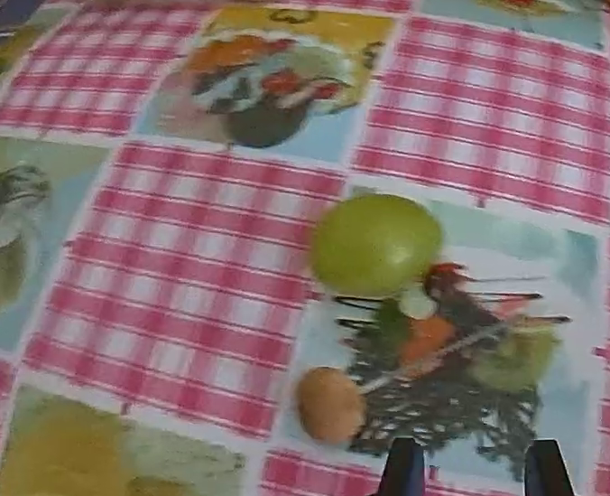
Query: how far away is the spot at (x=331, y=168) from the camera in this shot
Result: 10.1 in
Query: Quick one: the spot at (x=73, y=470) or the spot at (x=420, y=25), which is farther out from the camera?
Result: the spot at (x=420, y=25)
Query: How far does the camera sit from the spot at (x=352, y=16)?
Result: 12.3 in
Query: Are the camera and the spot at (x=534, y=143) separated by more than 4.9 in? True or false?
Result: true
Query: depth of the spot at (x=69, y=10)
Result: 14.5 in
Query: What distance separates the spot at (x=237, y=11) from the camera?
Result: 13.0 in
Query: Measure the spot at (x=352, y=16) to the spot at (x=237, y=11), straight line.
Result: 2.9 in
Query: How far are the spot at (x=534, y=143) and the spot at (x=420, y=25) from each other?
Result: 4.2 in
